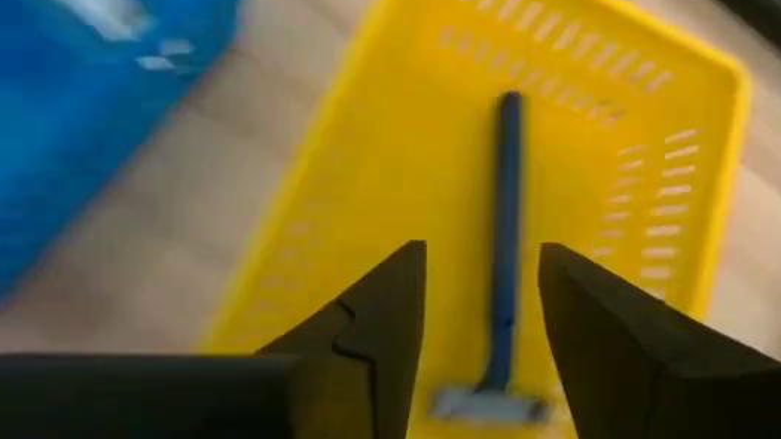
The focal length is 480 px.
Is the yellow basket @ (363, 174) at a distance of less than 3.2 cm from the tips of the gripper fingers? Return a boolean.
False

